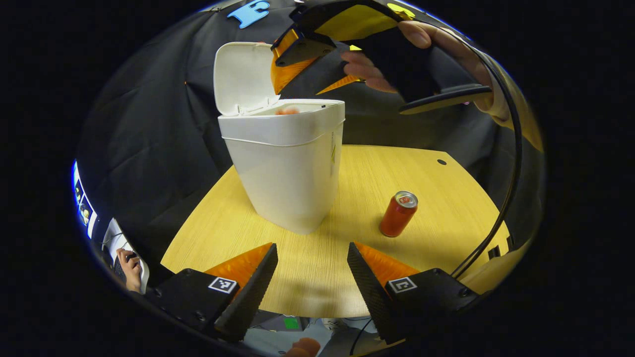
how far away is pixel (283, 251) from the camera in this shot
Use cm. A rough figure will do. 30 centimetres
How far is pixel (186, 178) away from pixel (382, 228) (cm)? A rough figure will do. 81 centimetres
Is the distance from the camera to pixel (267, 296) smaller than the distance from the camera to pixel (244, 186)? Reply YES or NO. YES
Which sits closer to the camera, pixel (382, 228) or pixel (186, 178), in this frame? pixel (382, 228)
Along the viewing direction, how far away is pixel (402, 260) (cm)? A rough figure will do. 27 centimetres
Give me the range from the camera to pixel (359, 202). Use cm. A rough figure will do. 42 centimetres
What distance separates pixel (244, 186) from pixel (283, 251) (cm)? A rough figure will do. 18 centimetres
